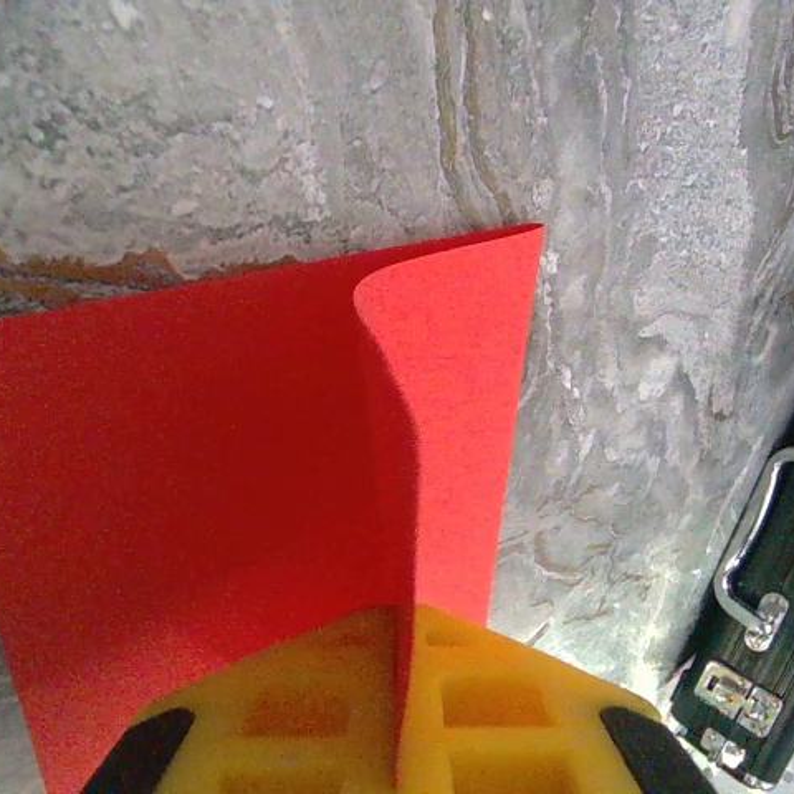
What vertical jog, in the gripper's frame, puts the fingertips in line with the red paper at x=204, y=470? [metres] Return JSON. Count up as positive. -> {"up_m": 0.025}
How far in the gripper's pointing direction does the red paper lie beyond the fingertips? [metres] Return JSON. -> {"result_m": 0.005}
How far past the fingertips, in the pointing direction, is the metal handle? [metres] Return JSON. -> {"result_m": 0.201}
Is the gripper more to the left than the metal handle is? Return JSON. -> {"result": true}
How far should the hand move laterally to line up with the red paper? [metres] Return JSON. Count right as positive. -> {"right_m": -0.025}
